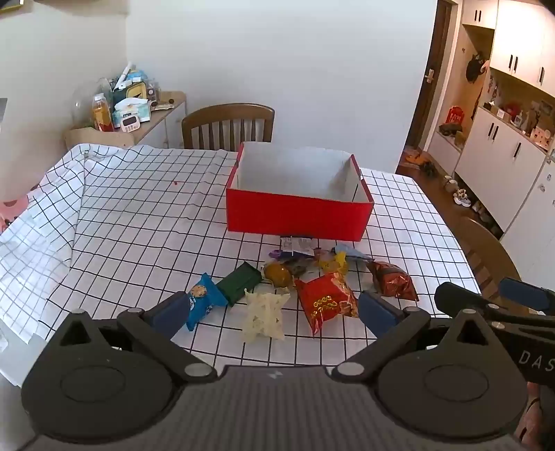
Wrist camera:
### Please give distance of the wooden chair near (228, 127) from the cream packet near (263, 314). (Unit: meters)
approx. 1.060 metres

### Depth check: which is nearer the camera, the red packet near (328, 300) or the spot at pixel (333, 38)?
the red packet near (328, 300)

### I need to know: is the empty red box near (298, 214) nearer the camera than the wooden chair near (228, 127) is? Yes or no?
yes

### Work out how far the dark green packet near (240, 282) is from the camera's viewpoint. (Unit: meters)
approx. 0.429 metres

### What's the extra depth of the spot at pixel (464, 143) beyond the cluttered side shelf near (128, 107), in meters?
approx. 1.204 metres

### Say the depth of the brown foil packet near (394, 280). (Unit: meters)
approx. 0.409 metres

### How far back from the lens is the cream packet near (263, 314), in meters?
approx. 0.360 metres

### Estimate the camera's range to the blue cookie packet near (202, 300). (Unit: meters)
approx. 0.375 metres

